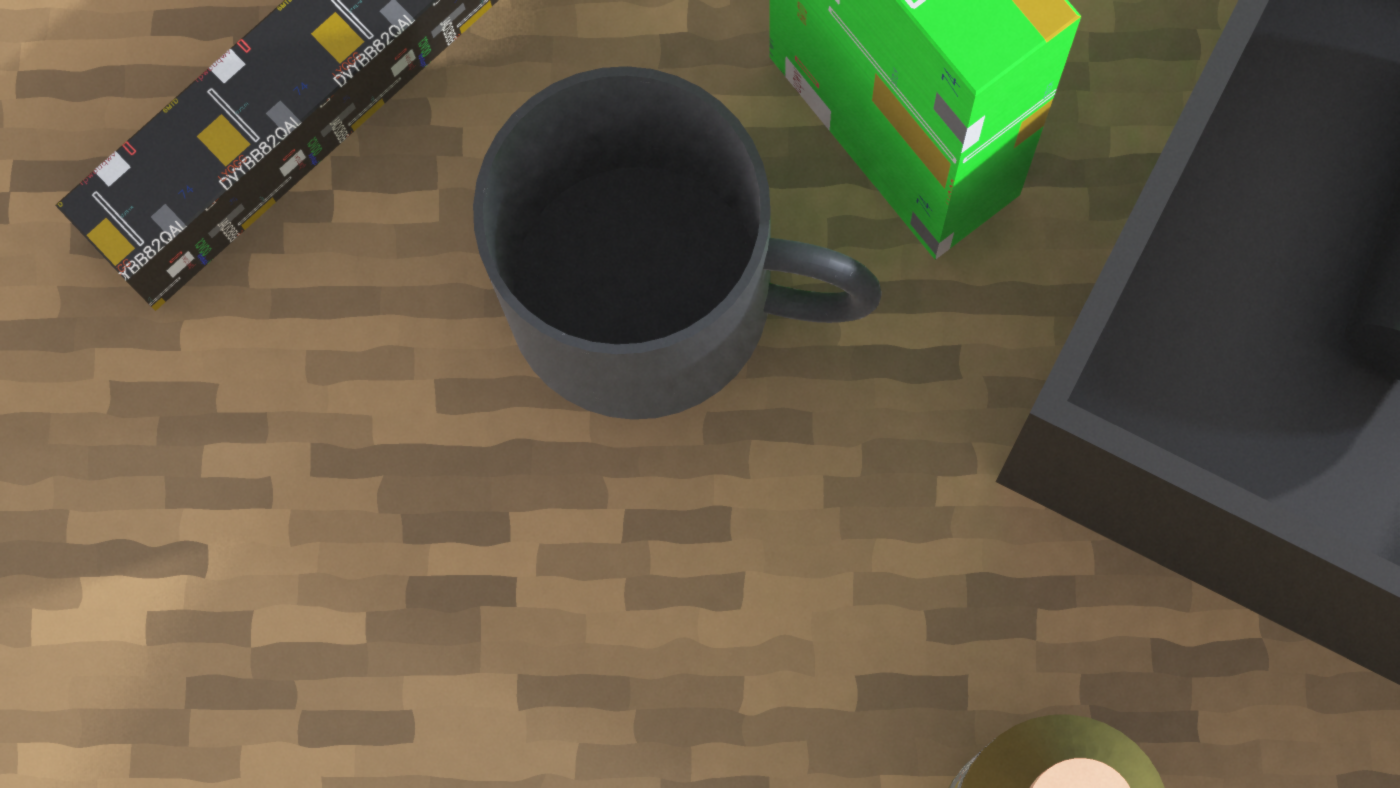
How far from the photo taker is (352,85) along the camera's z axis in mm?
889

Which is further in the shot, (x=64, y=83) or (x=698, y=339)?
(x=64, y=83)

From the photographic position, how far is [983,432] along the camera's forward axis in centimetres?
89.8

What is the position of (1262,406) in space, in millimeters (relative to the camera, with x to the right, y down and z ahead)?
(187, 4, 895)

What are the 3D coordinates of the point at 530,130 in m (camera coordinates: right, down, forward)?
(-0.053, -0.082, 0.833)

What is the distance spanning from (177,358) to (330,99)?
0.344 ft

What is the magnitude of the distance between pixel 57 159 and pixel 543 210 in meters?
0.170

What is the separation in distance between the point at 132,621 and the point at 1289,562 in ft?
1.237

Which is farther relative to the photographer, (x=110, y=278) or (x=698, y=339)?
(x=110, y=278)

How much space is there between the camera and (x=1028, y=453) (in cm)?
82.9

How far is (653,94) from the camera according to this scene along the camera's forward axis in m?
0.834

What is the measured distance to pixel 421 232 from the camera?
91.7 cm

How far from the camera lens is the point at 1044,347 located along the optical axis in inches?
35.58

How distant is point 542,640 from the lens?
888 mm

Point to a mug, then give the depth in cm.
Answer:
(641,243), 91.0 cm

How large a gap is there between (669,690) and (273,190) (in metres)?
0.215

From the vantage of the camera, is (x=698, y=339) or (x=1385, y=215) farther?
(x=1385, y=215)

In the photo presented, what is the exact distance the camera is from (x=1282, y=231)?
90.6 cm
